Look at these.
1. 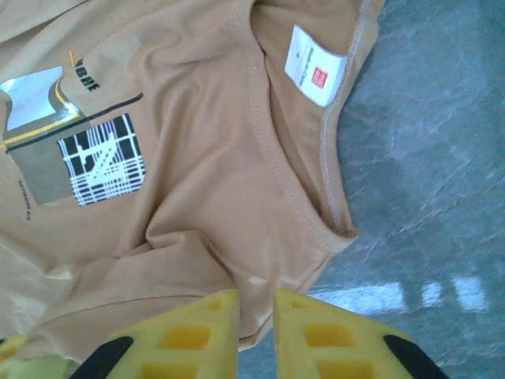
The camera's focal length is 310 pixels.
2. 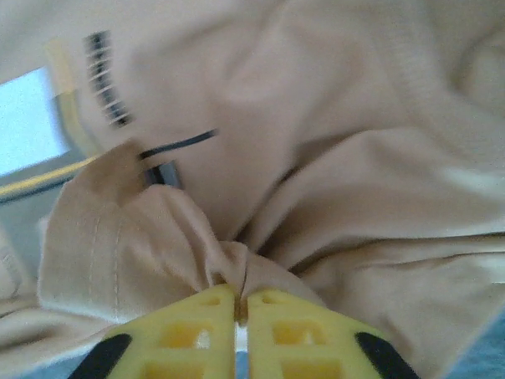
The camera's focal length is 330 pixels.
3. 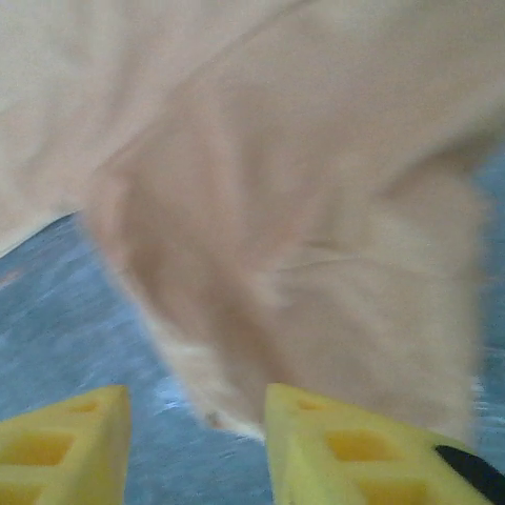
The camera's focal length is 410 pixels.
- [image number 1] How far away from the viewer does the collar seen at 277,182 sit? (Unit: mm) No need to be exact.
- approx. 194 mm
